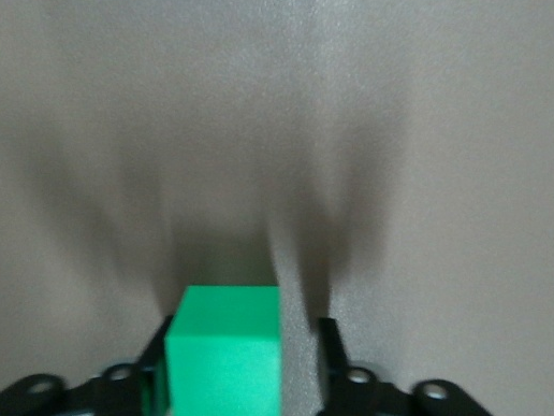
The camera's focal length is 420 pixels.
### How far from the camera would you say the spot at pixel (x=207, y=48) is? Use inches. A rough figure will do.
5 in

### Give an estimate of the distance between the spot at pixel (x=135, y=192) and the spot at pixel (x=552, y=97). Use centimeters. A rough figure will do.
14 cm

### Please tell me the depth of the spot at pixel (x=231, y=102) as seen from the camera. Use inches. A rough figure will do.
5 in

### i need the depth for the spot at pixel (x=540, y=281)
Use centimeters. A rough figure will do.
15 cm

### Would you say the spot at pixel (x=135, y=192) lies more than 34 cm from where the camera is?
no

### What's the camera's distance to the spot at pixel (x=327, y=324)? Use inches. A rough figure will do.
6 in

